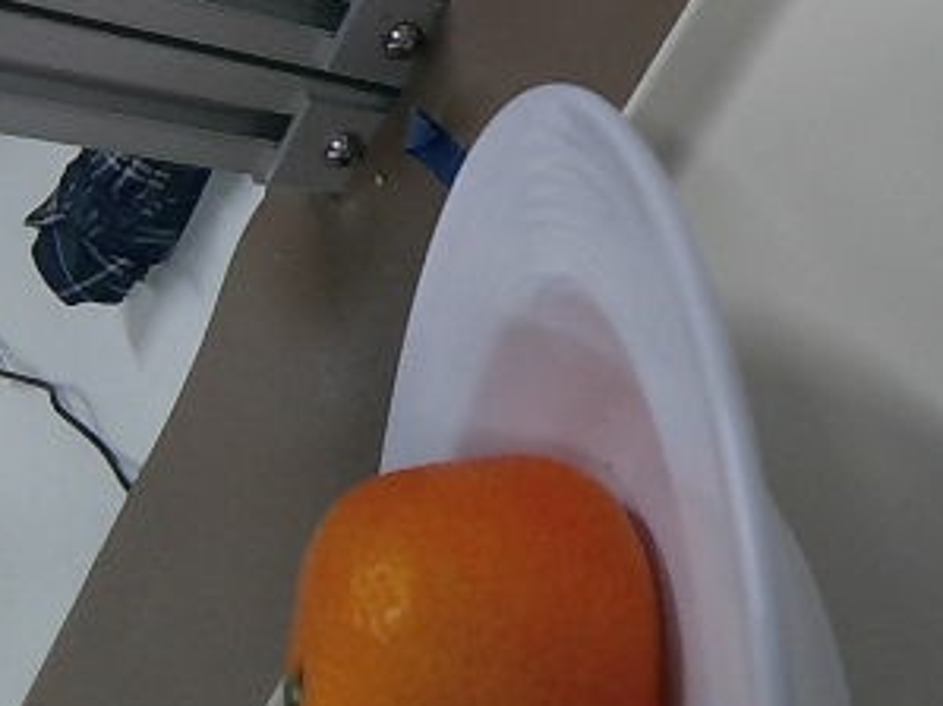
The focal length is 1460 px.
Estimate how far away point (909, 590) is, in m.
0.235
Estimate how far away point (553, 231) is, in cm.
22.7
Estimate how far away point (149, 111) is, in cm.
33.4
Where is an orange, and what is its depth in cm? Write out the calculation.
Position in the image: (477, 625)
Edges: (288, 679), (663, 679)
Span in pixels = 663 - 288 = 375 px
Physical span ≈ 5.0 cm
Distance = focal length · physical span / span in pixels = 1460 · 5.0 / 375 = 19.5 cm
